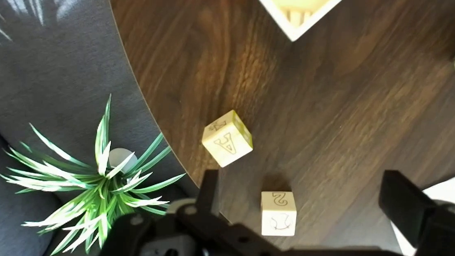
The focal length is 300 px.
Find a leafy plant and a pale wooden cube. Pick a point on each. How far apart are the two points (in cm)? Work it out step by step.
Leafy plant: pixel (110, 197), depth: about 85.0 cm
Pale wooden cube: pixel (227, 136), depth: about 23.4 cm
Offset across the image: about 39.1 cm
Depth offset = 85.0 - 23.4 = 61.6 cm
Distance = sqrt(offset across the image^2 + depth offset^2) = sqrt(39.1^2 + 61.6^2) = 73.0 cm
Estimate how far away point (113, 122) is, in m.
0.933
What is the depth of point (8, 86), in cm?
88.3
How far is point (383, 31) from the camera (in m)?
0.225
